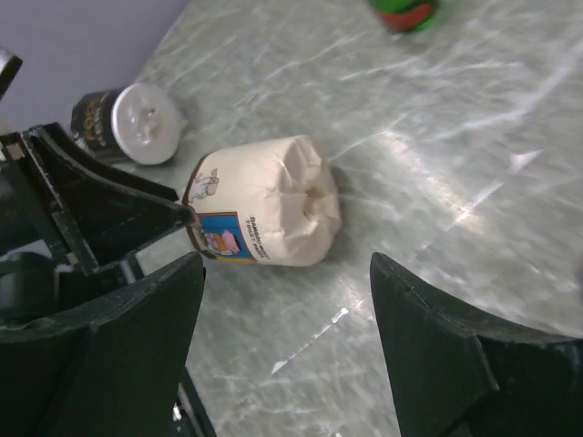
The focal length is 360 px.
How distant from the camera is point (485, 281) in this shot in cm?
29.2

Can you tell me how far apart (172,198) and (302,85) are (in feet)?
0.644

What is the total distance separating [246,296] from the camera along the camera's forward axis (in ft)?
1.337

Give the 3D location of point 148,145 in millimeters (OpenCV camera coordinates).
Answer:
(-187, -89, 446)

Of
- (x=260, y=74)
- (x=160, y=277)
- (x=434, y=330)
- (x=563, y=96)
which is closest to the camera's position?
(x=434, y=330)

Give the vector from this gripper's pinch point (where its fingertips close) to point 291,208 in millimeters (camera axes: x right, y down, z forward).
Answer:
(-1, -25, 142)

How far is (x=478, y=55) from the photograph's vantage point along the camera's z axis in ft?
1.059

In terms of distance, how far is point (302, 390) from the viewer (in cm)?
35.6

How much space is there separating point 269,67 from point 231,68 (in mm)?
62

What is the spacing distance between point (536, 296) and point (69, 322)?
309 millimetres

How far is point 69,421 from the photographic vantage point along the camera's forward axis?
6.7 centimetres

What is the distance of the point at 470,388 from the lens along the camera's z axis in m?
0.061

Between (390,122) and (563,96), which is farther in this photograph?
(390,122)

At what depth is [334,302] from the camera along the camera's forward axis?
1.163ft

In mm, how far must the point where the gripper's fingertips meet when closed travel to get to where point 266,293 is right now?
256

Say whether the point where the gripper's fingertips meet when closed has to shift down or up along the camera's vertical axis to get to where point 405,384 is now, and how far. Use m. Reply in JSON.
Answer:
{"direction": "down", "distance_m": 0.028}

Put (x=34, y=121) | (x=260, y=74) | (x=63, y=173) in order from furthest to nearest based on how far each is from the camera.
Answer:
(x=34, y=121) > (x=260, y=74) > (x=63, y=173)

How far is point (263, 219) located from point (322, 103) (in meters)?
0.178

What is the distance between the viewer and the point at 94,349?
0.070 metres

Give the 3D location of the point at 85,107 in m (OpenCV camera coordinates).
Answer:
(-0.270, -0.137, 0.449)

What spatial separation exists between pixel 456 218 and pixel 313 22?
0.282 m

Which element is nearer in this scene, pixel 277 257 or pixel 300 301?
pixel 277 257

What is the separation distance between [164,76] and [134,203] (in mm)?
360

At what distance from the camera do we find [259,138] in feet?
1.420

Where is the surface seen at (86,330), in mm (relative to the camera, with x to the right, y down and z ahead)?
(-42, 23, 70)

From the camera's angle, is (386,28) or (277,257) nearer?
(277,257)

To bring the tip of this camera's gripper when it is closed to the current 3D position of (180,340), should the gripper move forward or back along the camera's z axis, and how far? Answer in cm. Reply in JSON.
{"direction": "back", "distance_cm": 2.9}
